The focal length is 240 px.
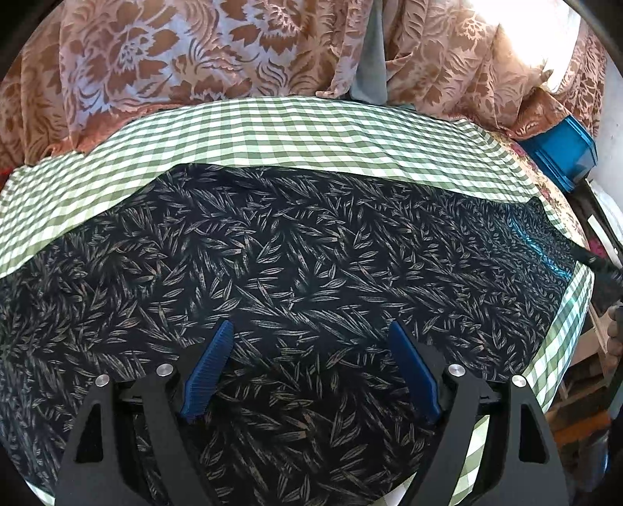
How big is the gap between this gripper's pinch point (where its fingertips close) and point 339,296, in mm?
22

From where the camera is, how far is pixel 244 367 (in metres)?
0.104

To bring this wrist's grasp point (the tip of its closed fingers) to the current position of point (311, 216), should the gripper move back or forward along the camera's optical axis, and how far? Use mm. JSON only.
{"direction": "forward", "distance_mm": 37}

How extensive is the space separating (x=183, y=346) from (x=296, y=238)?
0.314 ft

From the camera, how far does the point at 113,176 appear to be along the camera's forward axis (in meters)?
0.185

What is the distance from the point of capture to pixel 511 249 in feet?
0.678

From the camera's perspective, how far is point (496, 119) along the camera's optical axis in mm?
470

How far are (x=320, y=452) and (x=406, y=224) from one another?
167mm

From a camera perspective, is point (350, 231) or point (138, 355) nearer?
point (138, 355)

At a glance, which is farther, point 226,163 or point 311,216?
point 226,163

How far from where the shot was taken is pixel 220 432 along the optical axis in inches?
3.16

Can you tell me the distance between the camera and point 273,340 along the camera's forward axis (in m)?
0.115

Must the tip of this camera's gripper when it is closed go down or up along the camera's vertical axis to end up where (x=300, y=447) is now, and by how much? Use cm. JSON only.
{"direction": "down", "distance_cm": 4.6}

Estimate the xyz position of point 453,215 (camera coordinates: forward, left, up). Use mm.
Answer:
(208, -141, 45)

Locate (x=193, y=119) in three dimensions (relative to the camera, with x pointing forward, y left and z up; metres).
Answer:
(0.272, 0.170, 0.202)

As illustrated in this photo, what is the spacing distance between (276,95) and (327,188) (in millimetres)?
348

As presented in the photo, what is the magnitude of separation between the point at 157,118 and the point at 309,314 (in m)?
0.376

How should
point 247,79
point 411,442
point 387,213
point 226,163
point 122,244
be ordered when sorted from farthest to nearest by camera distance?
point 247,79
point 226,163
point 387,213
point 122,244
point 411,442

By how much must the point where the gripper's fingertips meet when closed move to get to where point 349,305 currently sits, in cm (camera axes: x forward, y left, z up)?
(0.4, -2.2, 0.9)

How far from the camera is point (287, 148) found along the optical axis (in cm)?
24.9

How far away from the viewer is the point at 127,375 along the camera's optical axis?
8.2 centimetres

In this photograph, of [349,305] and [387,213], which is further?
[387,213]

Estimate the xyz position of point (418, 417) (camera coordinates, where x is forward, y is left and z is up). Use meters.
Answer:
(0.097, -0.056, -0.082)

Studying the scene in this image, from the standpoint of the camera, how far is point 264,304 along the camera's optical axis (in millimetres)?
127

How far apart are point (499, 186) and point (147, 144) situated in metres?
0.562

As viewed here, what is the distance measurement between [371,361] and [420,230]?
0.117 meters

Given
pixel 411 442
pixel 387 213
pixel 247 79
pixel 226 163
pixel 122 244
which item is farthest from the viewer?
pixel 247 79
